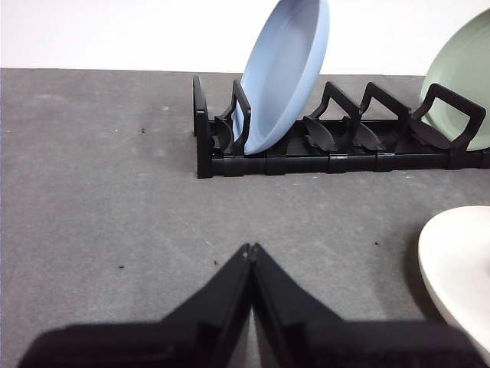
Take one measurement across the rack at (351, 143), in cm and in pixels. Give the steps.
True size ≈ 10.5 cm
Edge pixels: (340, 88), (342, 172)
Apparent size = √((342 - 340)² + (172 - 88)²) = 84 px
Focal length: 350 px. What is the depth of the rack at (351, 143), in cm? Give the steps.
Depth = focal length · true size / apparent size = 350 · 10.5 / 84 = 43.8 cm
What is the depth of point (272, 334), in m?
0.084
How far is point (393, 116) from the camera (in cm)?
57.4
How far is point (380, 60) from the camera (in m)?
0.758
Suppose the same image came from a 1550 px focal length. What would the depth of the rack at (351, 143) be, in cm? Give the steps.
Depth = focal length · true size / apparent size = 1550 · 10.5 / 84 = 193.8 cm
